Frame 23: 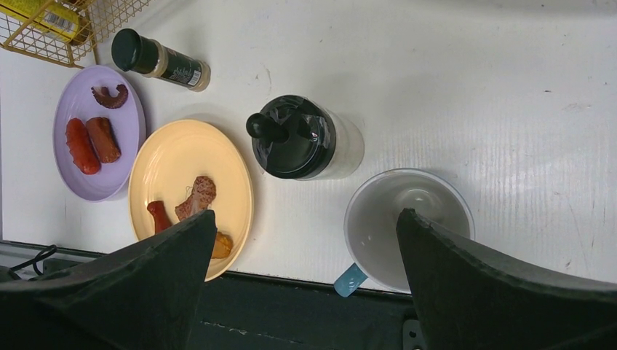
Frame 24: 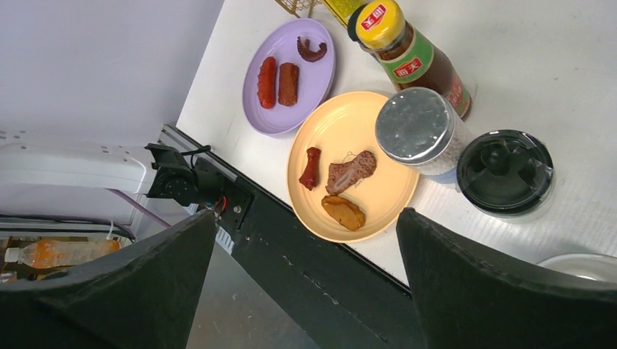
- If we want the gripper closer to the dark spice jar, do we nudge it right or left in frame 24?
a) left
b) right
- b
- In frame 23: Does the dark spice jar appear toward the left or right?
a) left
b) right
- a
